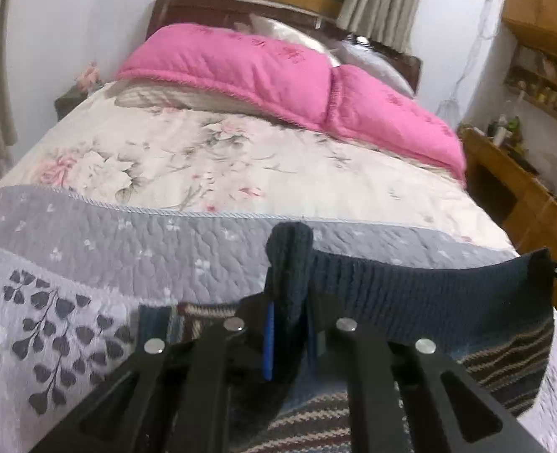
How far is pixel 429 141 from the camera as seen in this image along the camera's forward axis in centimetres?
79.1

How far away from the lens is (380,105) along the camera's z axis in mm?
733

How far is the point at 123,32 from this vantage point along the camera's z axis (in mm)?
1056

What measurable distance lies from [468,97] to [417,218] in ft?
6.852

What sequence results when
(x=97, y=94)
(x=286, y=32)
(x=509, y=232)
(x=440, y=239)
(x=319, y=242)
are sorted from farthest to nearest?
(x=509, y=232), (x=286, y=32), (x=97, y=94), (x=440, y=239), (x=319, y=242)

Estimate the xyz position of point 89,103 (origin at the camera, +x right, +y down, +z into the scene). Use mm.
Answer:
(-584, -361, 561)

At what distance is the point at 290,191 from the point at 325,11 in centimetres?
146.9

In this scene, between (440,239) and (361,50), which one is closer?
(440,239)

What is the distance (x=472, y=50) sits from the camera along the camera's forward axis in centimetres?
130.9

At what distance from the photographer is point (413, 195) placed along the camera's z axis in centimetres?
63.1

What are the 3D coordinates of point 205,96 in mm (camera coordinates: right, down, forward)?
(-212, -369, 652)

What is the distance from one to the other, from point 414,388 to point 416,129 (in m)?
0.929

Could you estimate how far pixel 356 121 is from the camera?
0.729m

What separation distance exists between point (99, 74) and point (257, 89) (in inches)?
49.15

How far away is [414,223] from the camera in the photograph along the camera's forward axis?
0.508 metres

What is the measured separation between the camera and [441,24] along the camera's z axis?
1165 millimetres

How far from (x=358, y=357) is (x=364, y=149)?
30.54 inches

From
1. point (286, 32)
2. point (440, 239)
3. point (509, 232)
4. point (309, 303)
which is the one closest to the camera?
point (309, 303)

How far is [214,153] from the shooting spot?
51.7 centimetres

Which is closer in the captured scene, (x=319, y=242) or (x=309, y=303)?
(x=309, y=303)

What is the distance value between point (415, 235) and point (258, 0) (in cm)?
154.1

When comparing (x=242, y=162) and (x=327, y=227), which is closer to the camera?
(x=327, y=227)

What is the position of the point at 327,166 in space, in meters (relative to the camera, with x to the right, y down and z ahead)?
(0.117, -0.143, 0.594)
